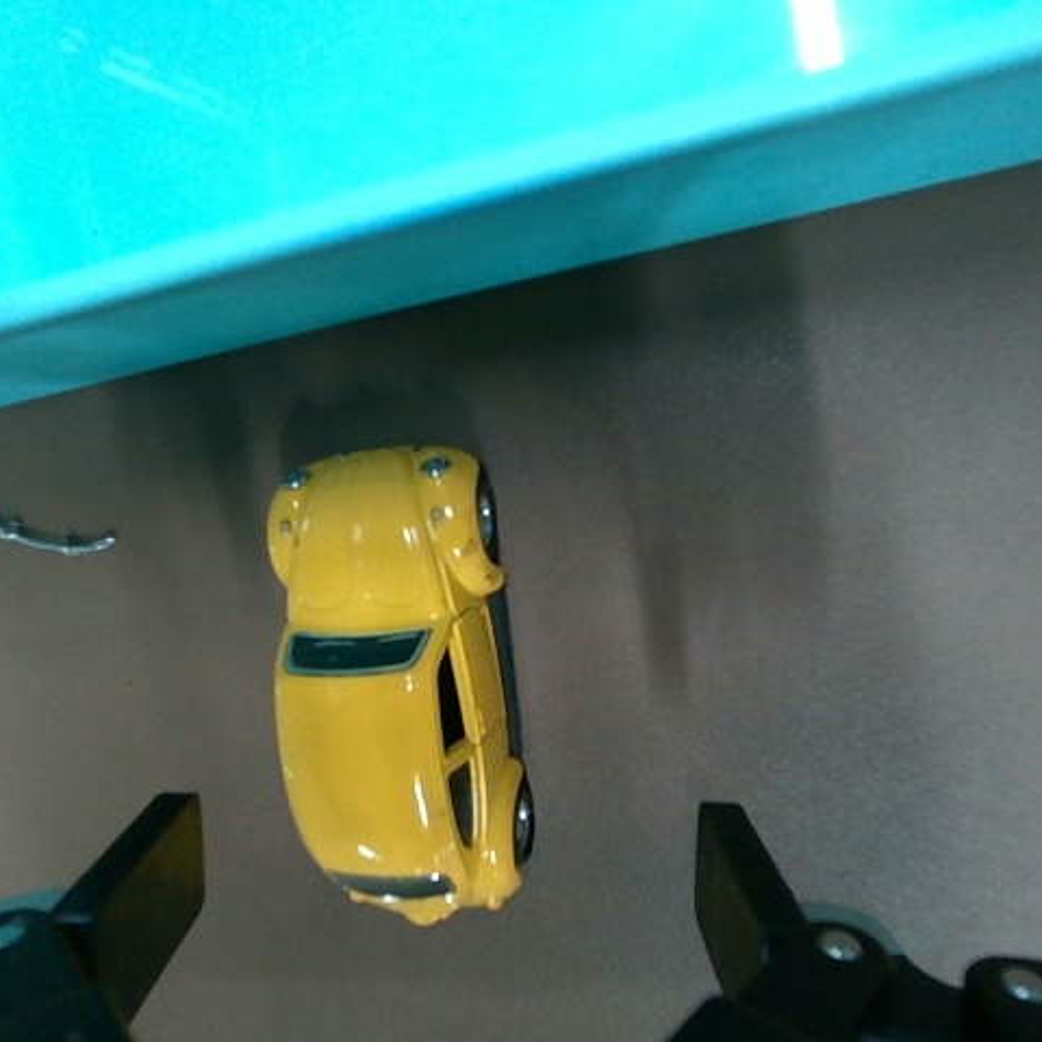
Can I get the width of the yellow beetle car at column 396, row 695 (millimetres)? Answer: 50
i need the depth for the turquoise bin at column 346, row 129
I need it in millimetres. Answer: 181
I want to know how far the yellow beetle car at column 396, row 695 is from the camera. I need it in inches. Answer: 6.3
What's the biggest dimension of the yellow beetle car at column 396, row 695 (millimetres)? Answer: 101
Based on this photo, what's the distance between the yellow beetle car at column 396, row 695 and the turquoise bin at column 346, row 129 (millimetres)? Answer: 121
